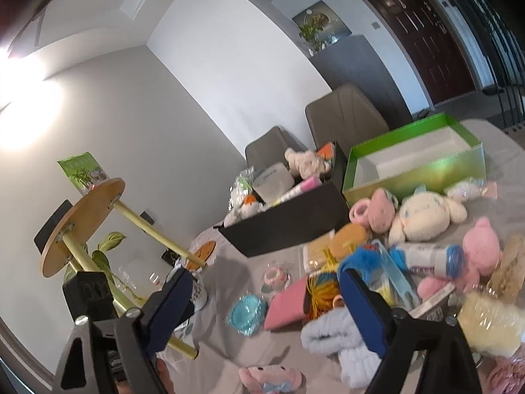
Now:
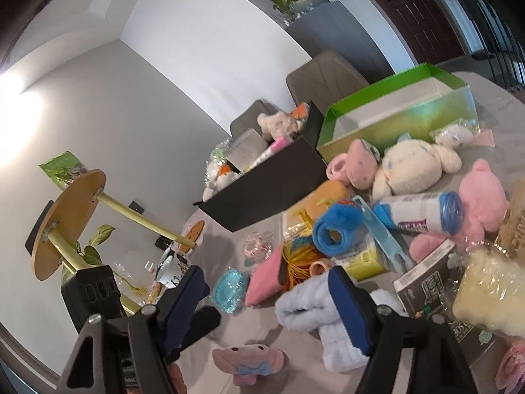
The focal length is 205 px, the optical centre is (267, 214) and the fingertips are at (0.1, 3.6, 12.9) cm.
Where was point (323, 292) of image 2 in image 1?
[348, 321]
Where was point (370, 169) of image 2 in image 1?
[389, 217]
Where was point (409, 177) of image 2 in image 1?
[422, 226]
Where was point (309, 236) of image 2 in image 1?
[332, 272]
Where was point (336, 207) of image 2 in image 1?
[361, 252]
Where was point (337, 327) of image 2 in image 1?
[356, 350]
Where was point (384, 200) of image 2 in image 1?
[400, 246]
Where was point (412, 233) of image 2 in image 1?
[421, 275]
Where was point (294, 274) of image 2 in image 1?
[317, 305]
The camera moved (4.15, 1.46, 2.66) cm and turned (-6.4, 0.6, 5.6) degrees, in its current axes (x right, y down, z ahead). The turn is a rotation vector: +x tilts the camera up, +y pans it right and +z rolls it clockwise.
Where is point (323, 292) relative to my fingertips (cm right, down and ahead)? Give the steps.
Same point in image 1: (348, 321)
Lens distortion: too large to triangulate
Depth ≈ 15.8 cm
Right of the camera ≈ 4.6 cm
Down from the camera ≈ 6.5 cm
Offset = (right, down, depth) − fingertips = (4.6, 6.5, 15.8) − (0.1, 3.6, 12.9) = (4.5, 2.9, 2.9) cm
Between the fingers? no
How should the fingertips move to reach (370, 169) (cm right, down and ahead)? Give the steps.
Same point in image 1: (389, 217)
Lens distortion: too large to triangulate
Depth ≈ 23.6 cm
Right of the camera ≈ 13.4 cm
Down from the camera ≈ -5.8 cm
Offset = (right, down, depth) − fingertips = (13.4, -5.8, 23.6) − (0.1, 3.6, 12.9) = (13.3, -9.4, 10.7) cm
Between the fingers? no
